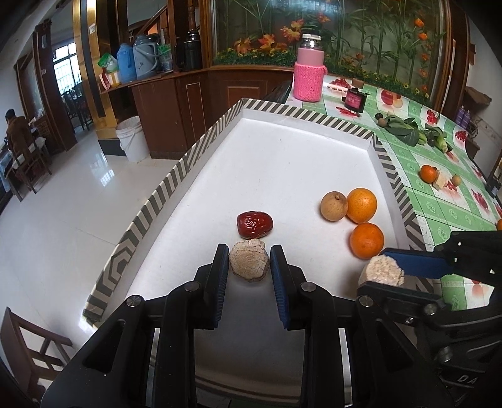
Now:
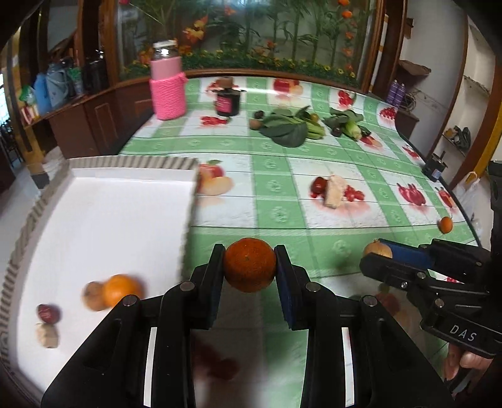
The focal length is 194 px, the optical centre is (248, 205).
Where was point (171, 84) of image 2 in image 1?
[317, 71]
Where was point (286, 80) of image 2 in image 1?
[391, 93]
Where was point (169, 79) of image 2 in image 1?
[315, 67]
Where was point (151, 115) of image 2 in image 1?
[289, 94]
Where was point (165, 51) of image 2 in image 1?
[312, 42]
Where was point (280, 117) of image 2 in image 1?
[399, 121]
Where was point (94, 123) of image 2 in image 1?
[183, 99]
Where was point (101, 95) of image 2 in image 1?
[193, 74]
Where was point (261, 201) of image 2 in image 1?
[408, 173]
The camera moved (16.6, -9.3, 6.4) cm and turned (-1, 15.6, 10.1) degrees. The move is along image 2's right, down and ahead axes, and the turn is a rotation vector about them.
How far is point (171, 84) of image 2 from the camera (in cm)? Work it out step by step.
Same point in image 1: (317, 71)
Lens distortion: too large to triangulate
Depth by eye ≈ 32.7 cm
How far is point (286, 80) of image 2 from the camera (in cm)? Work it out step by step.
Same point in image 1: (391, 93)
Lens distortion: too large to triangulate
Depth by eye ≈ 47.8 cm
